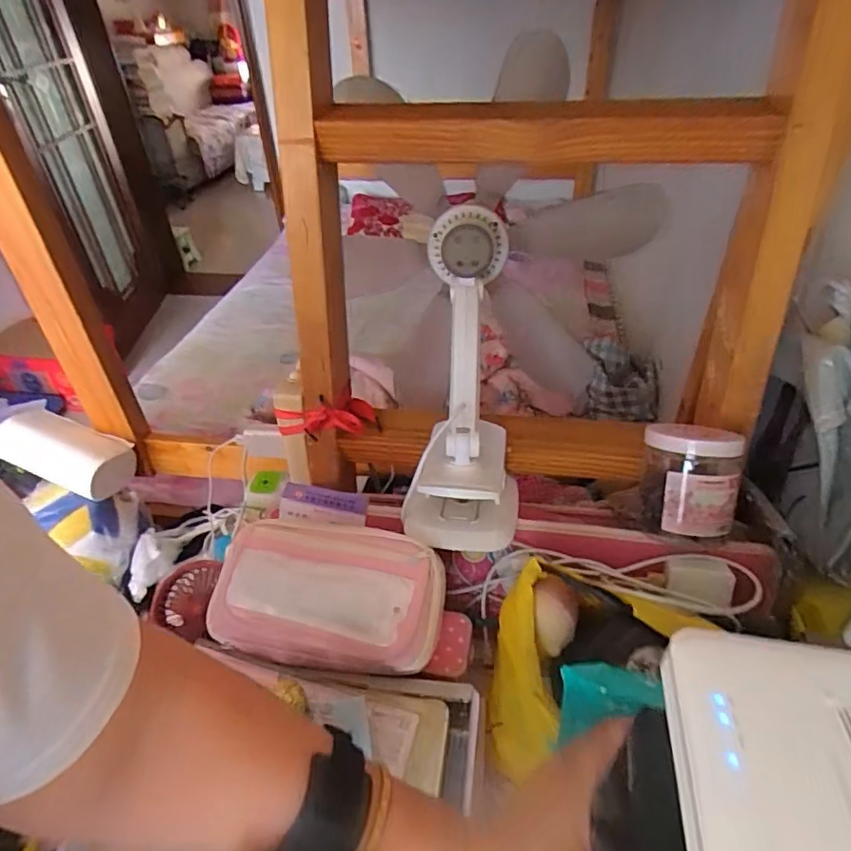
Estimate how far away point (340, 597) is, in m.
0.46
